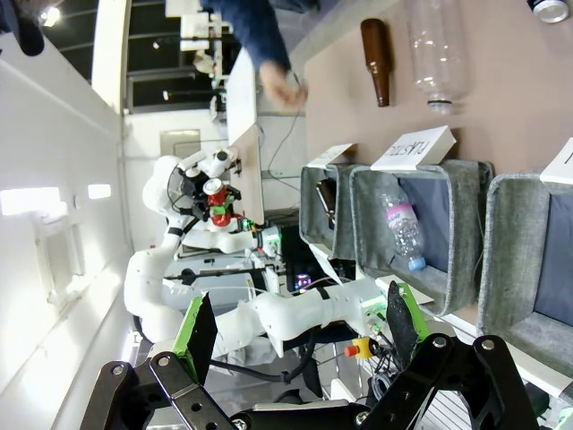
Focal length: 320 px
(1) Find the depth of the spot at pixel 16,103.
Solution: 1.68 meters
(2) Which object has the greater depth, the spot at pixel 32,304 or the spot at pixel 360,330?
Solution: the spot at pixel 32,304
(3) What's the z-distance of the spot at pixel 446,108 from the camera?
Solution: 0.47 meters
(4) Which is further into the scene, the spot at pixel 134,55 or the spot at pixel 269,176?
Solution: the spot at pixel 134,55
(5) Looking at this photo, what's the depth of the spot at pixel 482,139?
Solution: 0.42 meters
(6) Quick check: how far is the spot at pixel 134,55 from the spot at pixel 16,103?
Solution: 4.35 meters
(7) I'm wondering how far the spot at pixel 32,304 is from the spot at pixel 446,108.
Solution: 2.53 meters
